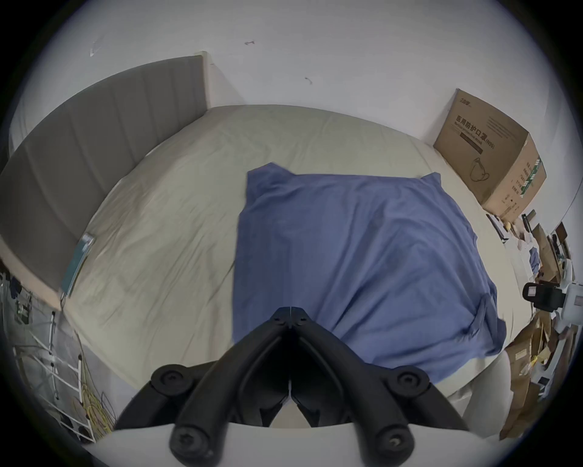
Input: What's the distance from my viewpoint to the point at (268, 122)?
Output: 0.59 meters.
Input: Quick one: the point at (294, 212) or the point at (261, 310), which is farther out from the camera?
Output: The point at (294, 212).
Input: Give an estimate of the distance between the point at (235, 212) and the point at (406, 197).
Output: 0.40 meters.
